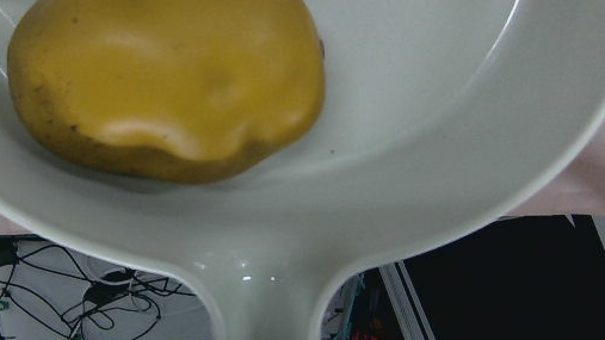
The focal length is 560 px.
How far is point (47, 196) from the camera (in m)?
0.153
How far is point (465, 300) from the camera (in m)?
1.212
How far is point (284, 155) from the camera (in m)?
0.201
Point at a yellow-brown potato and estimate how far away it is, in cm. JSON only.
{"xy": [166, 62], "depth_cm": 14.3}
